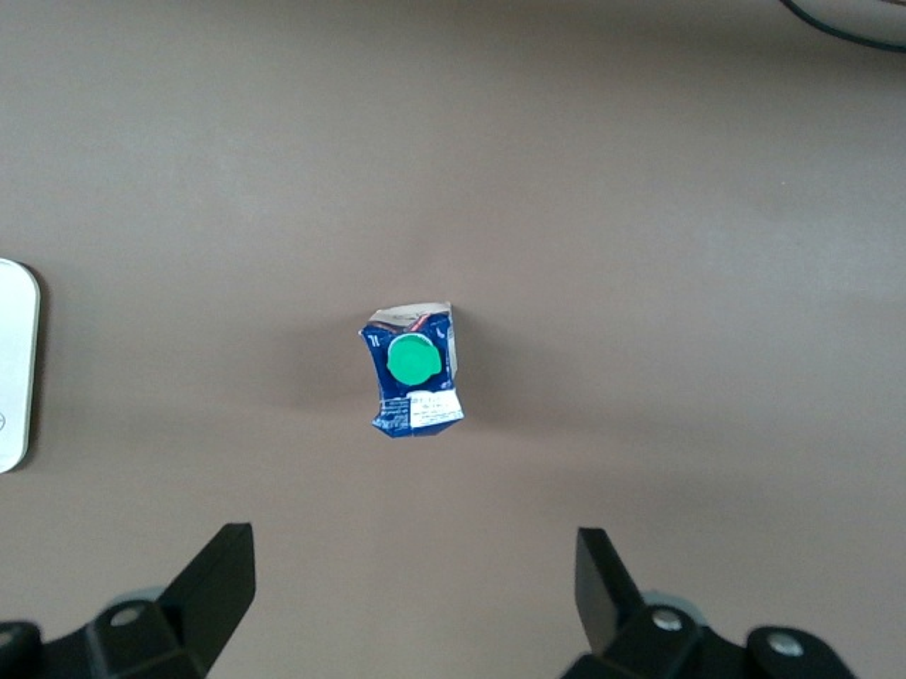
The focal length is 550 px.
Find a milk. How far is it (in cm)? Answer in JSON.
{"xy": [412, 369], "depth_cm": 35.4}
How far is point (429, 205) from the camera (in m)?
0.538
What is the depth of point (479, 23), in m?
0.520
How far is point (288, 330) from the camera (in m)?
0.551
